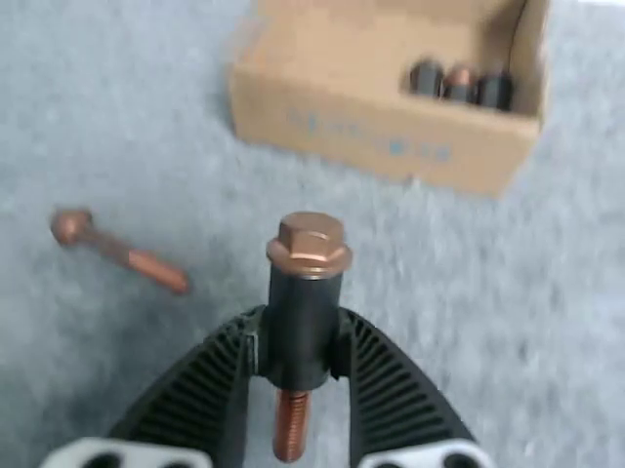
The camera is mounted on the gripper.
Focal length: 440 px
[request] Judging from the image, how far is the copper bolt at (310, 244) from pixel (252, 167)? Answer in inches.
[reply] 6.3 in
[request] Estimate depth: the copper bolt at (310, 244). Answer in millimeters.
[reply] 105 mm
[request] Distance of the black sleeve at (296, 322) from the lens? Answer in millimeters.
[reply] 109 mm
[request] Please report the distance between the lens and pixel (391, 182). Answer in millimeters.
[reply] 247 mm
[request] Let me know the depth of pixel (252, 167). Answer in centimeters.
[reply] 25.4 cm
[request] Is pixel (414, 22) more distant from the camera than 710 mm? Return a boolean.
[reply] false
